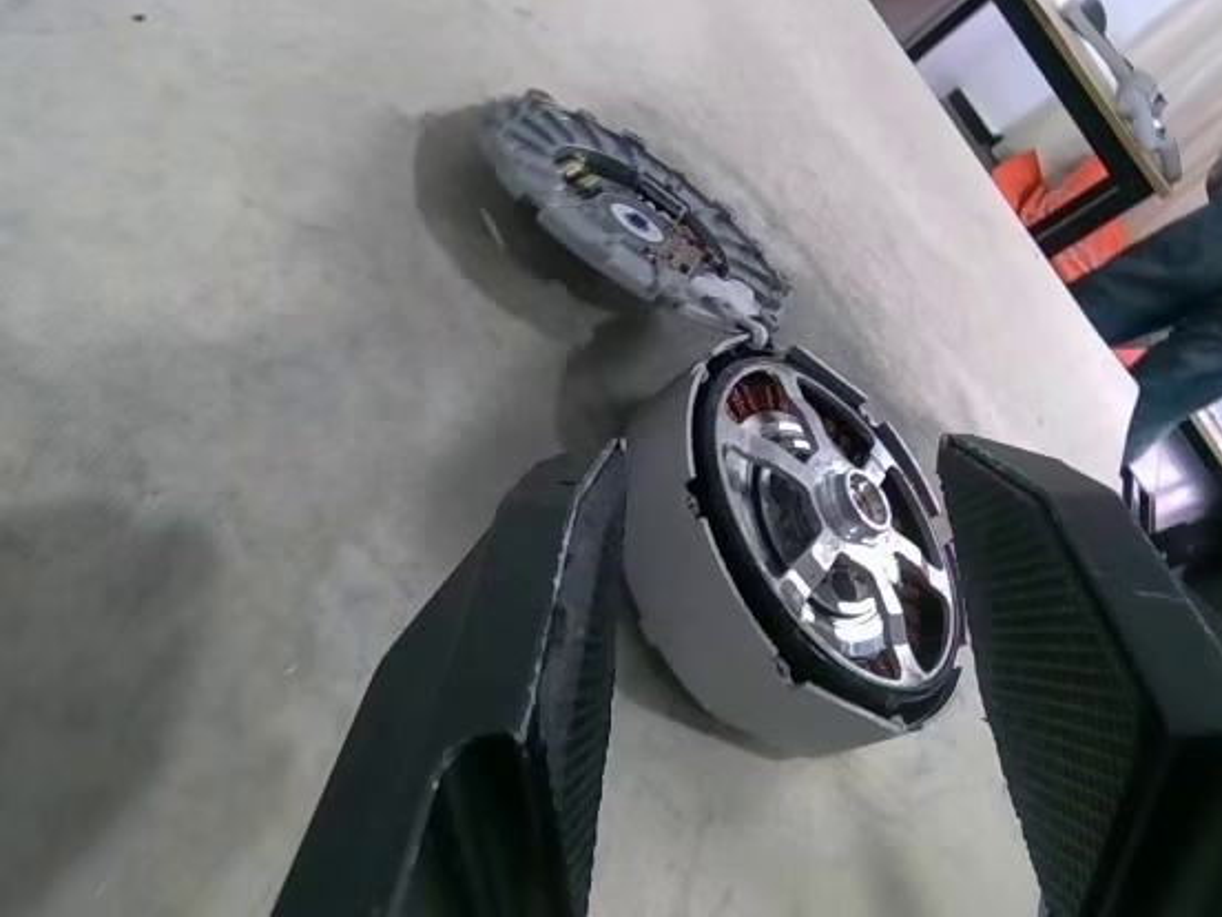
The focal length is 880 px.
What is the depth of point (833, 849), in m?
0.19
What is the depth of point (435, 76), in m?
0.22
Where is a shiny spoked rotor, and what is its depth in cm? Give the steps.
Location: (829, 508)
Edge pixels: (773, 359), (896, 690)
Span in the image = sqrt((896 - 773)^2 + (690 - 359)^2) = 353 px
Physical span: about 7.9 cm
Distance = focal length * physical span / span in the image = 880 * 7.9 / 353 = 19.7 cm
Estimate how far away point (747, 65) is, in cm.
38.0
